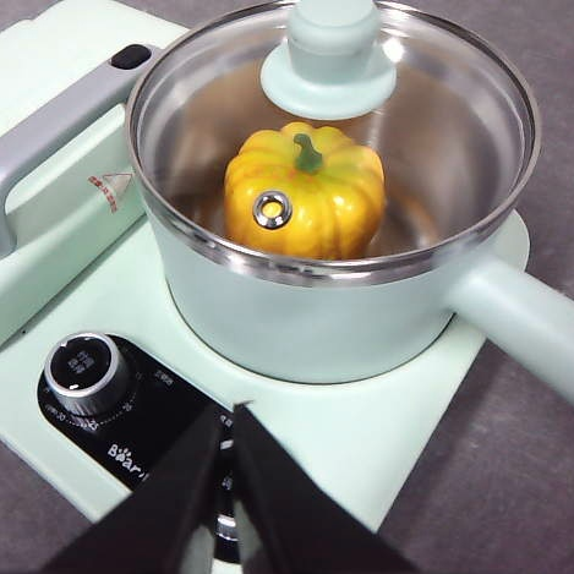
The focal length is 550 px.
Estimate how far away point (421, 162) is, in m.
0.27
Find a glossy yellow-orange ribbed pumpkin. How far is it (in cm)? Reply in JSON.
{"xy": [306, 189], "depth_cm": 25.2}
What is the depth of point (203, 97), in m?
0.26
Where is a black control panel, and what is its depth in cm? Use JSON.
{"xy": [130, 422], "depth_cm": 24.8}
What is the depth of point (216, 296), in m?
0.22
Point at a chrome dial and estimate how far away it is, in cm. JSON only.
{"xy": [86, 371], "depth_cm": 24.1}
